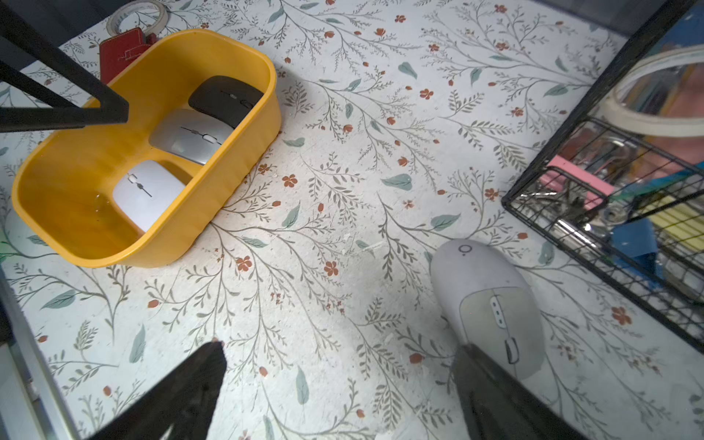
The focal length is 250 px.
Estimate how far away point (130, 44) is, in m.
0.349
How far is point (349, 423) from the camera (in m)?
0.195
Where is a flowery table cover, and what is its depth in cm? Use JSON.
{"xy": [426, 94], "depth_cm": 31.1}
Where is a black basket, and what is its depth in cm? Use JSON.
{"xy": [587, 217], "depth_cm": 22.2}
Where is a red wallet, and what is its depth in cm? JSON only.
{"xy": [123, 48], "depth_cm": 34.8}
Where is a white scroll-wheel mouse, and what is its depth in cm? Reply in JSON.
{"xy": [482, 290], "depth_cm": 18.9}
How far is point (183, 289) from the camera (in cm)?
24.0
